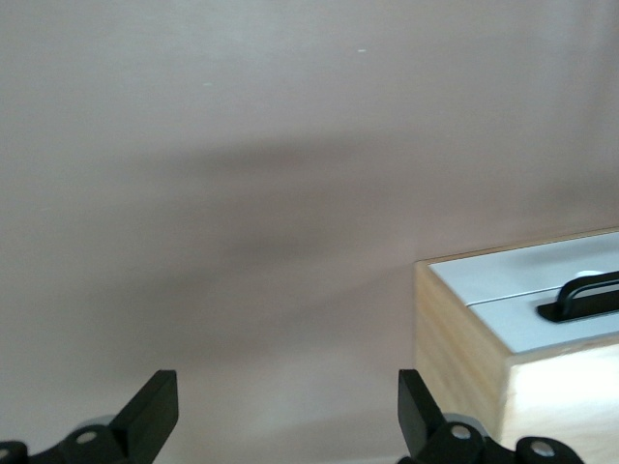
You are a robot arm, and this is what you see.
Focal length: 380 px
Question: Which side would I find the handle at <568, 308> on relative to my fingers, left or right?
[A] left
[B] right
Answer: B

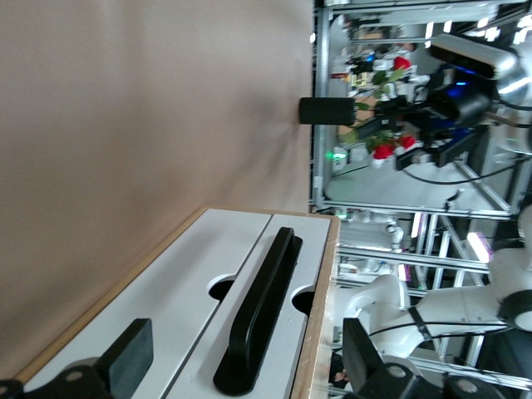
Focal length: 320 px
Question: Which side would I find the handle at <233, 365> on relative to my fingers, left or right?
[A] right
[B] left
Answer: B

